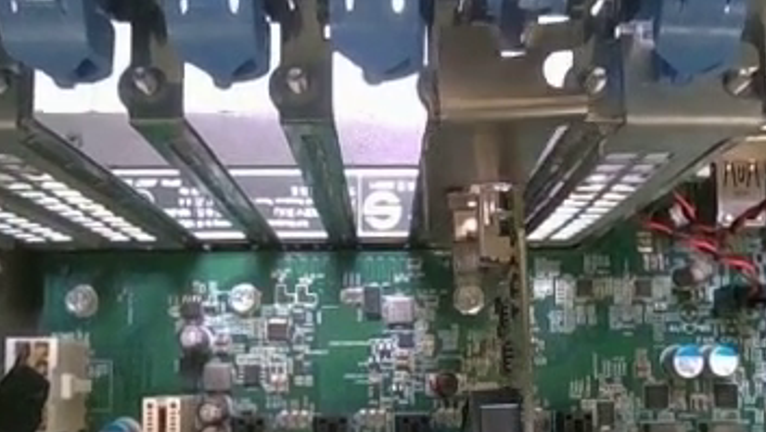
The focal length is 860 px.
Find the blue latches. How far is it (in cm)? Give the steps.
Position in the image: (207, 3)
Edge pixels: (165, 17), (259, 1)
Size in pixels = sqrt((259 - 165)^2 + (17 - 1)^2) = 95 px
Real size: about 1.1 cm
Distance = focal length * real size / size in pixels = 860 * 1.1 / 95 = 10.0 cm
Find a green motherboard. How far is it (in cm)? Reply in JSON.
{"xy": [317, 326], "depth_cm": 22.5}
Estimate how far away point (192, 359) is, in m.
0.222
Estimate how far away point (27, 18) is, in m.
0.102
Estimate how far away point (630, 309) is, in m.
0.228
